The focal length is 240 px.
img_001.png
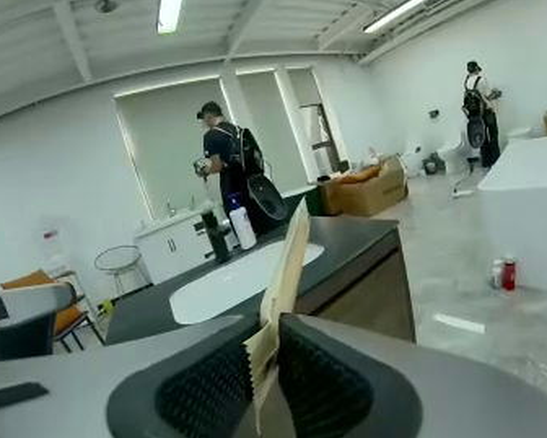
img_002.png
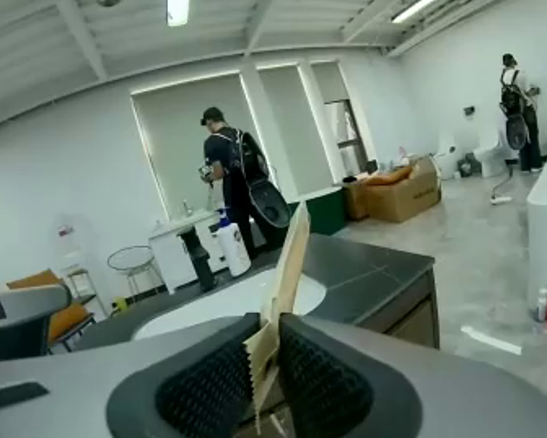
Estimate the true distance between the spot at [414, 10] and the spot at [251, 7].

2.25 m

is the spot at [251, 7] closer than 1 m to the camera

no

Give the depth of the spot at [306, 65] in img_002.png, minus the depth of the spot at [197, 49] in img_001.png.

0.67 m

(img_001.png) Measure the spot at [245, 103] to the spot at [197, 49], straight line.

1.07 m

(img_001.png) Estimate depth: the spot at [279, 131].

3.92 m

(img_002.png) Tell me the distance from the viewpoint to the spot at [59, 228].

2.34 m

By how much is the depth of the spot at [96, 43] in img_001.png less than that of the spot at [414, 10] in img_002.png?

0.45 m

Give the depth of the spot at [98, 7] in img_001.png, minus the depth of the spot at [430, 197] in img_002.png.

-1.58 m

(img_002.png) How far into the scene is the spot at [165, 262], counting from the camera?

2.55 m

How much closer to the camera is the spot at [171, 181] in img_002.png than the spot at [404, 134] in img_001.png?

1.47 m

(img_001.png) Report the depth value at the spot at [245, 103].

3.55 m

